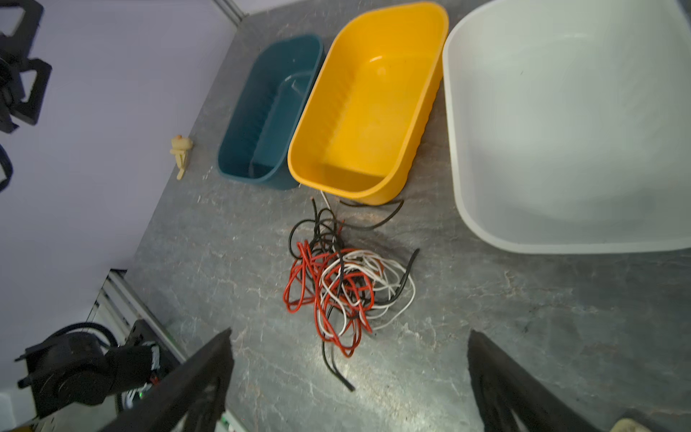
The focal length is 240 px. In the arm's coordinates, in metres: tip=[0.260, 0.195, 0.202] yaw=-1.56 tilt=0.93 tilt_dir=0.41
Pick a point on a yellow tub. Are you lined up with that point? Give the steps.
Yellow tub: at (365, 114)
Going straight down, the gripper lands at: (430, 321)
Error right in the image ≈ -0.059 m
Error up in the image ≈ 0.267 m
Image right, in the arm's axes = (cos(yaw), sin(yaw)) = (cos(-1.56), sin(-1.56)) = (0.011, -1.000)
Image up, in the arm's axes = (-sin(yaw), cos(yaw)) = (1.000, 0.011)
Move = error right · image right + error up · image up = -0.059 · (0.011, -1.000) + 0.267 · (1.000, 0.011) = (0.266, 0.062) m
Goal = tip + move = (0.260, 0.195) + (0.266, 0.062) = (0.526, 0.257) m
Length of the move = √(0.266² + 0.062²) = 0.273 m
Lined up (within 0.02 m)? 0.273 ≥ 0.02, so no
